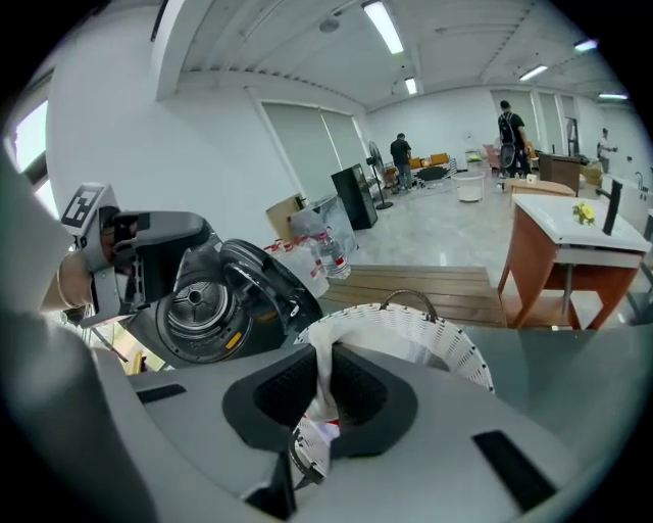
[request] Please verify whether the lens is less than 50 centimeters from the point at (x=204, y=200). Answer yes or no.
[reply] No
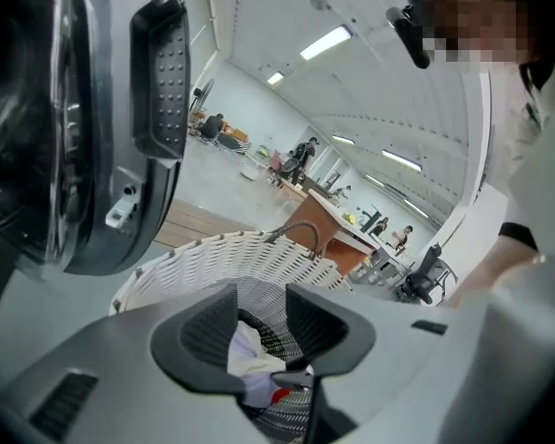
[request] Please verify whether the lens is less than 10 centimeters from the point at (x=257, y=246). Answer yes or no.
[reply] No
